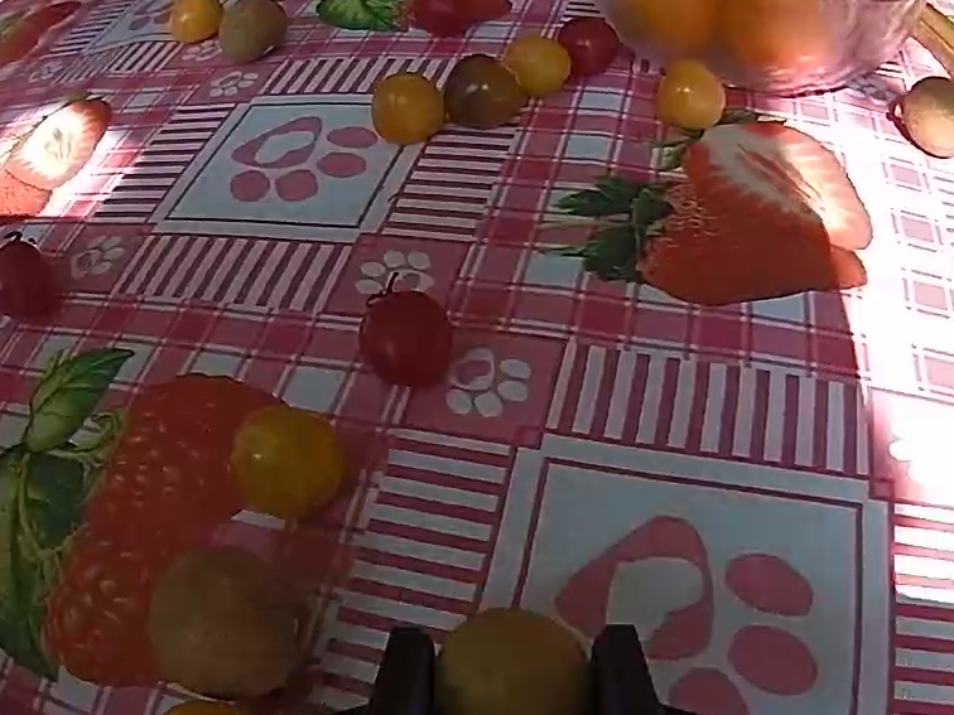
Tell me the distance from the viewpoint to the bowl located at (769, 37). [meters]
Approximately 0.185 meters.
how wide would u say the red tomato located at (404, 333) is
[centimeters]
1.9 centimeters, roughly.
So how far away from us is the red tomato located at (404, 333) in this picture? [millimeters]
155 millimeters or so.
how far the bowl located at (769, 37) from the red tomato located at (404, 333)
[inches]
Just about 5.3 inches.
